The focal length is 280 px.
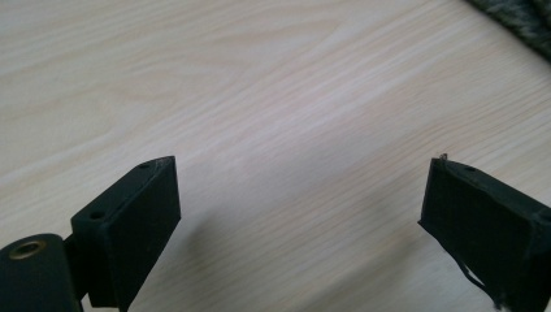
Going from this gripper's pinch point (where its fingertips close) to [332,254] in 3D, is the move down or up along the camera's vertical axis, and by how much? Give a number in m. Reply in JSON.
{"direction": "down", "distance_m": 0.028}

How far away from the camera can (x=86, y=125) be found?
131 mm

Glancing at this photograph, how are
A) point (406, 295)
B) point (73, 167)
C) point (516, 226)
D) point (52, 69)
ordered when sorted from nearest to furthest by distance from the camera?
point (516, 226) → point (406, 295) → point (73, 167) → point (52, 69)

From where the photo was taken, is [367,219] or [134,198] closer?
[134,198]

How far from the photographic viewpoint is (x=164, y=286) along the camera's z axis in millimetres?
101

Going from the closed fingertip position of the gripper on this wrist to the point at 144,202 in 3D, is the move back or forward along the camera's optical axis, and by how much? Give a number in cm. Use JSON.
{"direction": "back", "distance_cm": 4.0}

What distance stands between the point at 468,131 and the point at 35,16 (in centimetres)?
24.1

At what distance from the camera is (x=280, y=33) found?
0.15 metres

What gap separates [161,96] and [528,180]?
164 mm

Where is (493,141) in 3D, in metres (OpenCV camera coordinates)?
(0.094, -0.007, 0.121)

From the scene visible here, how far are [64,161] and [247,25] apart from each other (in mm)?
113

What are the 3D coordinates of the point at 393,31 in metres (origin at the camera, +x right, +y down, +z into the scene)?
(0.063, -0.067, 0.151)

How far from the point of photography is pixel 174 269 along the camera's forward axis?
103 mm

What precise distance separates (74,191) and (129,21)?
102 millimetres

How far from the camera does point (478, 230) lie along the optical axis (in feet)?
0.24

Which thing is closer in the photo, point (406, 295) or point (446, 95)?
point (406, 295)

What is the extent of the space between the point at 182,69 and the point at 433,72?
0.411ft

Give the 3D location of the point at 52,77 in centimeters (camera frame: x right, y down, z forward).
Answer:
(-11.5, -4.1, 14.4)

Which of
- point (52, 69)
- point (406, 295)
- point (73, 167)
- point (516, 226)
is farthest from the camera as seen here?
point (52, 69)

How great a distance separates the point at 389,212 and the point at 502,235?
0.144ft

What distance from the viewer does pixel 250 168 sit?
0.12 m

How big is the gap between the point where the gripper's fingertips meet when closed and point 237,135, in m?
0.03

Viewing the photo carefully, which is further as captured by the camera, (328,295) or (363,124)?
(363,124)

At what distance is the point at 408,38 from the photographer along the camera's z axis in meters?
0.15

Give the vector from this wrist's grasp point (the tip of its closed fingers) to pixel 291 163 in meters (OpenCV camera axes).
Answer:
(-0.003, -0.005, 0.006)

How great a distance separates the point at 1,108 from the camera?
0.14 m

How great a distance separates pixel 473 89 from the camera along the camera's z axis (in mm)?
133
